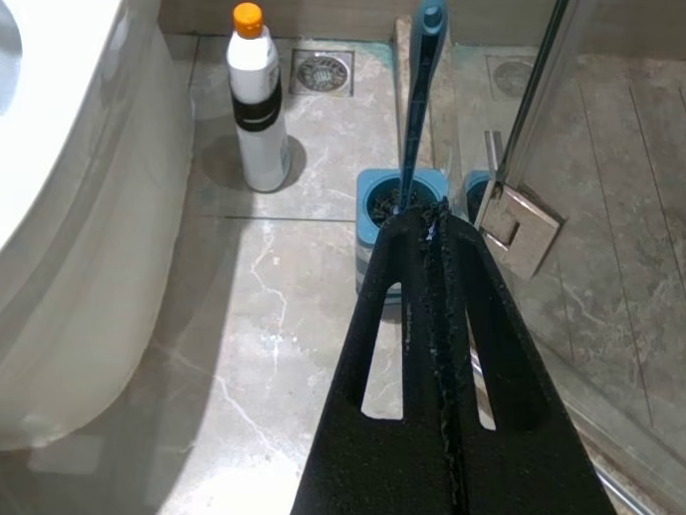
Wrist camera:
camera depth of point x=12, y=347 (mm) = 477
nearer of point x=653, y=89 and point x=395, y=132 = point x=653, y=89
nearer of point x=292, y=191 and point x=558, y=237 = point x=558, y=237
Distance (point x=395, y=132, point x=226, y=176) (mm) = 245
